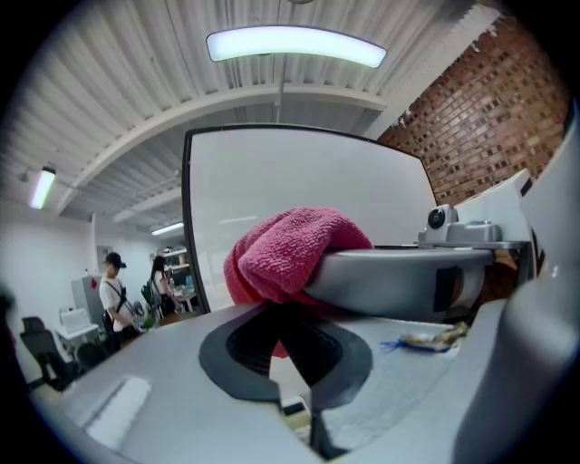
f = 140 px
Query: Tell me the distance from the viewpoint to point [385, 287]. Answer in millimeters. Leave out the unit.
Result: 61
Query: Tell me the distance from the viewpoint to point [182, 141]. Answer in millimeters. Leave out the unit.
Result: 1199
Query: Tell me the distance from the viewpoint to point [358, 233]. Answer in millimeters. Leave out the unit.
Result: 95
